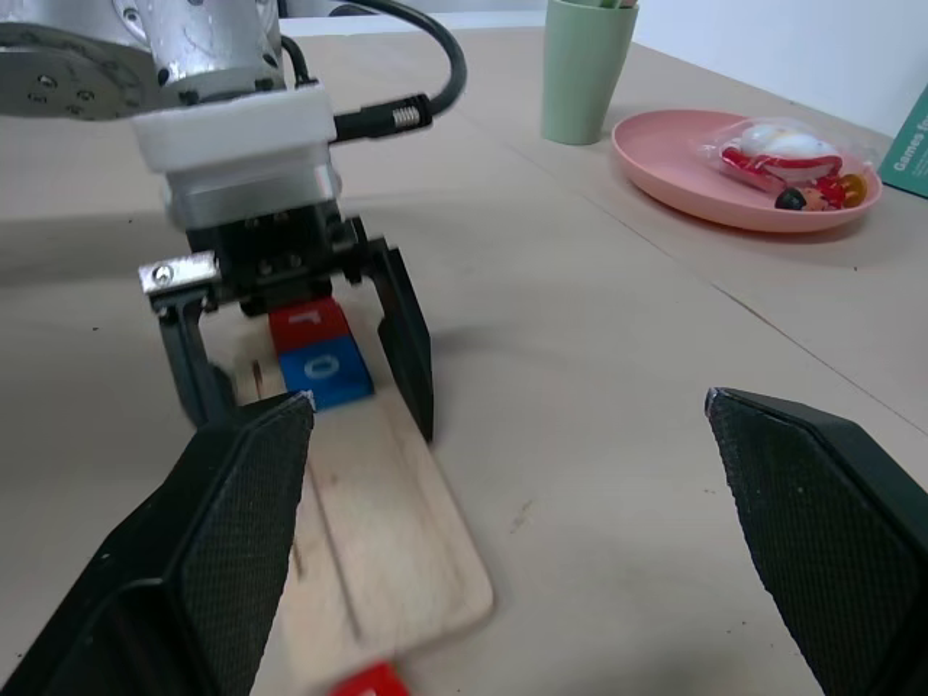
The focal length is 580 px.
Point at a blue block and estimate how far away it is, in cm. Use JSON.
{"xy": [326, 369], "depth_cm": 23.4}
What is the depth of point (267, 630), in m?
0.078
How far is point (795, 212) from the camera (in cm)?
36.1
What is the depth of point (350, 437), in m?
0.217
